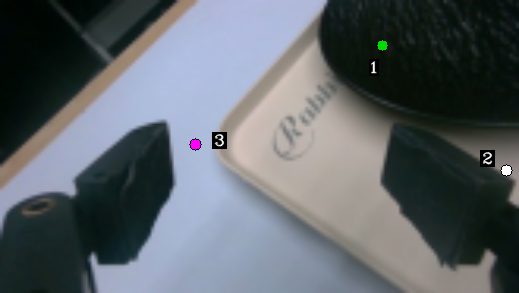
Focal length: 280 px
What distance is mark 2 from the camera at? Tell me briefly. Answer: The camera is 14.0 centimeters from mark 2.
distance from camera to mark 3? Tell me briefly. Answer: Approximately 23.6 centimeters.
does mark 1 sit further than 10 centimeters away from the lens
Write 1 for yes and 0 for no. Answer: 1
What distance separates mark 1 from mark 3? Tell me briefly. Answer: Straight line: 16.3 centimeters.
